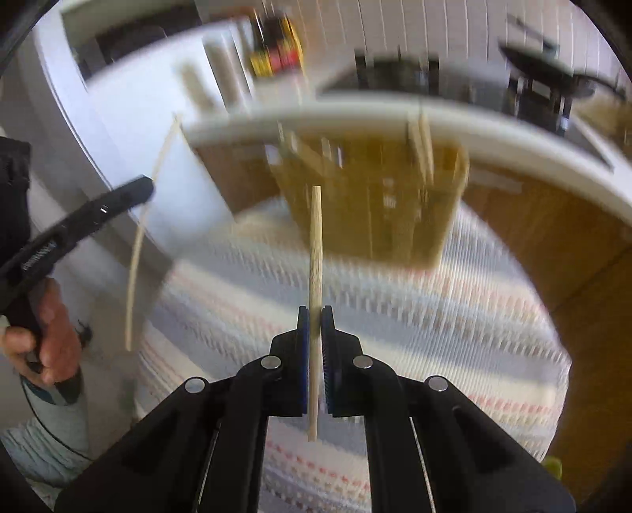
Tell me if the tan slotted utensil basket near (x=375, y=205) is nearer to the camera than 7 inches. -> no
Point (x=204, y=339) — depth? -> 11.6 inches
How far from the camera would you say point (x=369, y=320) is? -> 10.5 inches
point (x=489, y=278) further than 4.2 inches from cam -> yes
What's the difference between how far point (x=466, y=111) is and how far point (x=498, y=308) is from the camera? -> 3.2 inches
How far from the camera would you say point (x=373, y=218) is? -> 10.0 inches
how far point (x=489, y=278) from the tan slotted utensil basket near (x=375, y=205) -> 7.1 inches
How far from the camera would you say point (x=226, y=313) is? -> 12.2 inches
